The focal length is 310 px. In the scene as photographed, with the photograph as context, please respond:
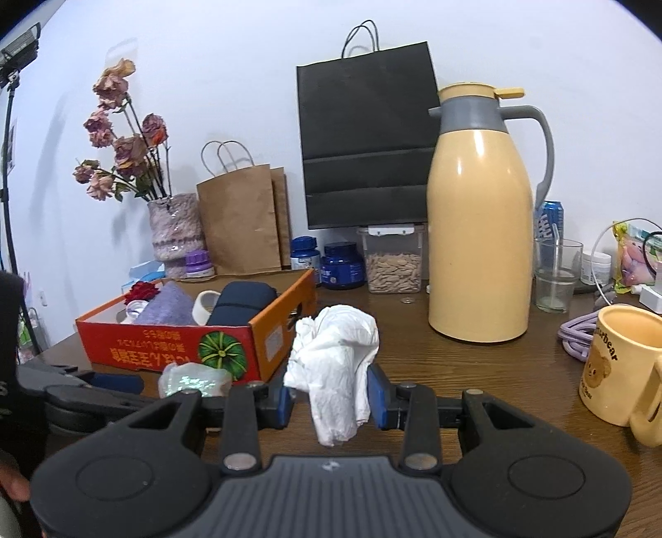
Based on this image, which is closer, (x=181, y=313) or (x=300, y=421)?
(x=300, y=421)

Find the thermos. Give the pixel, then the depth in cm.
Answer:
(479, 232), 29.8 cm

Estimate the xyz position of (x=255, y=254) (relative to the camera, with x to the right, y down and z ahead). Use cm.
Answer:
(-15.8, -9.0, 61.2)

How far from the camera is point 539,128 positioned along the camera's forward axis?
45.6cm

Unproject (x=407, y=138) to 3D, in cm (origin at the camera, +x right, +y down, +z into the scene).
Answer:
(12.2, -26.0, 43.9)

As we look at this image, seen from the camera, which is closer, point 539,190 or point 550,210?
point 539,190

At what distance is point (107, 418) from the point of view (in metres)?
0.12

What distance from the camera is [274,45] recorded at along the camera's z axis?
20.28 inches

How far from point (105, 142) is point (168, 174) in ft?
0.67

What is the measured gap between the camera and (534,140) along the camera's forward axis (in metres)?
0.47

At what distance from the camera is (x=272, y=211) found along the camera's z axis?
0.59 m

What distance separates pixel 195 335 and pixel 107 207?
861 mm

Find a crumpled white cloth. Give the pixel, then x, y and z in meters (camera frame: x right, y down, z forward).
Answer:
(334, 373), at (0.001, 0.028, 0.115)

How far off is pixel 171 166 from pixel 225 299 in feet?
1.82

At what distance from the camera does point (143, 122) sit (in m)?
0.46

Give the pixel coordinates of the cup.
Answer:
(620, 368)

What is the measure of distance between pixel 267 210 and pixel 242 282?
249mm

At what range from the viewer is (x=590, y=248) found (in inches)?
19.52

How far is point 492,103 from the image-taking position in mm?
267

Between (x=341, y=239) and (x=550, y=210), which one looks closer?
(x=550, y=210)
